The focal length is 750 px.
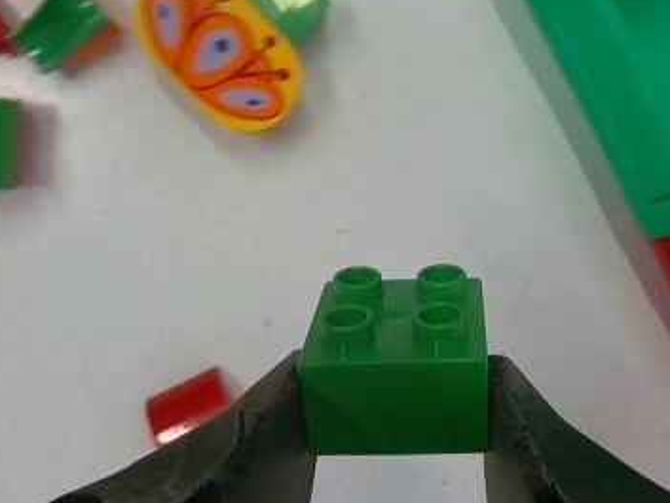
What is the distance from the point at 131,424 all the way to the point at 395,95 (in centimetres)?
17.2

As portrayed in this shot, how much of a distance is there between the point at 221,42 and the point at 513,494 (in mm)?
213

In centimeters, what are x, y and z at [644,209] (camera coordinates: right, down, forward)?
(12.2, -1.7, 28.3)

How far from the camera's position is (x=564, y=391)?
32.5cm

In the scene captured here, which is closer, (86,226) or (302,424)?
(302,424)

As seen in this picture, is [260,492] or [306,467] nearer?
[260,492]

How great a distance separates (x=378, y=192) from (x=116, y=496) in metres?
0.236

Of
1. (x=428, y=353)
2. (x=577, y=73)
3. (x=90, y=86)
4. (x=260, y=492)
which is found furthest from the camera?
(x=90, y=86)

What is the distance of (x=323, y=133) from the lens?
30.3cm

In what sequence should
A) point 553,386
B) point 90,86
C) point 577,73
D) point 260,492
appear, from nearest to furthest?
point 260,492 < point 577,73 < point 90,86 < point 553,386

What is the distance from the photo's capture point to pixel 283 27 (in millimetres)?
267

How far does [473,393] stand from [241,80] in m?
0.176

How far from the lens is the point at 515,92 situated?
1.002 ft

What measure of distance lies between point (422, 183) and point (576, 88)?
0.072 meters

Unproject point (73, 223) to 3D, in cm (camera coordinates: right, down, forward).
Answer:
(-10.0, -1.1, 30.2)

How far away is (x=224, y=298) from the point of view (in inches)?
12.19

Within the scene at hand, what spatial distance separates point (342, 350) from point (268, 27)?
0.169 metres

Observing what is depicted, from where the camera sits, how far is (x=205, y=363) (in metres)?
0.313

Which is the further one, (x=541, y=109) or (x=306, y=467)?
(x=541, y=109)

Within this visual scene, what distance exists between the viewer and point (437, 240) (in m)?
0.312

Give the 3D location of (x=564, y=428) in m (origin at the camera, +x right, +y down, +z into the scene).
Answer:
(0.031, 0.024, 0.098)

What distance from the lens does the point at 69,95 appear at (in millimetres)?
295

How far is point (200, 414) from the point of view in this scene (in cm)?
30.3
